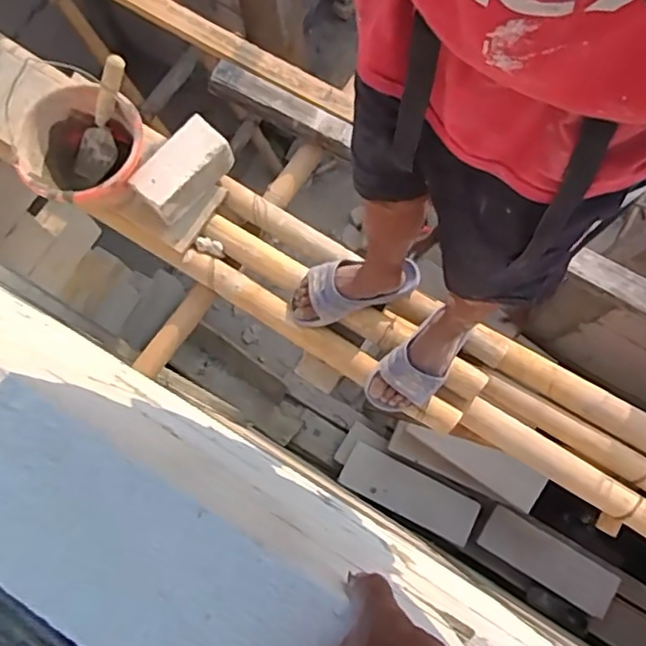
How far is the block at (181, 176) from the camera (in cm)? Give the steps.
Opposite edges: (148, 203), (221, 134)
Actual size ≈ 21.0 cm
Apparent size = √((221 - 148)² + (203 - 134)²) = 100 px
Focal length ≈ 610 px
Distance = focal length · actual size / apparent size = 610 · 21.0 / 100 = 128.1 cm
